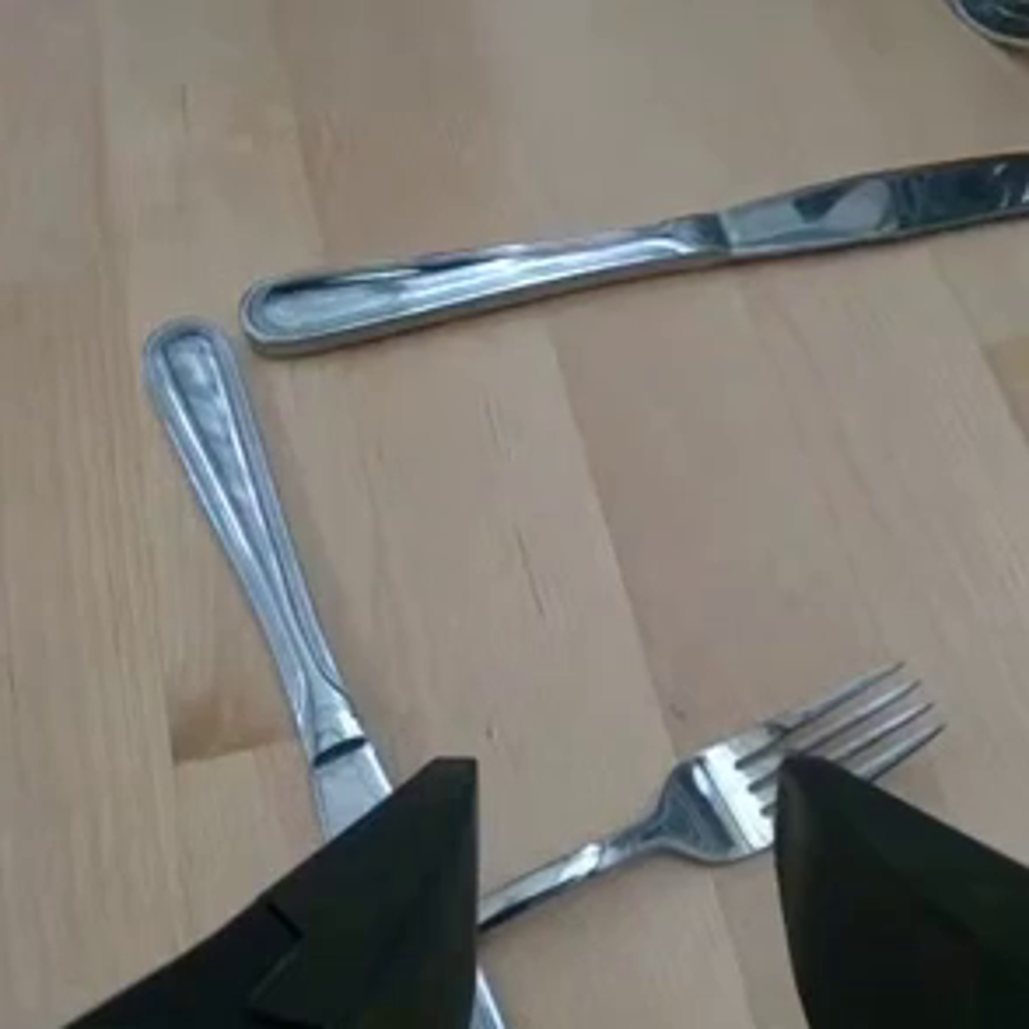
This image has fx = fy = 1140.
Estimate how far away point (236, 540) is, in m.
0.24
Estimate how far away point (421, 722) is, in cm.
22.0
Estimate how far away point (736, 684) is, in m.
0.22
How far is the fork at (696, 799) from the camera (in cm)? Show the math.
Physical size ≈ 2.0 cm
Edges: (680, 765), (728, 862)
Apparent size = √((728 - 680)² + (862 - 765)²) = 108 px
Distance from the camera = focal length · physical size / apparent size = 1140 · 2.0 / 108 = 21.1 cm
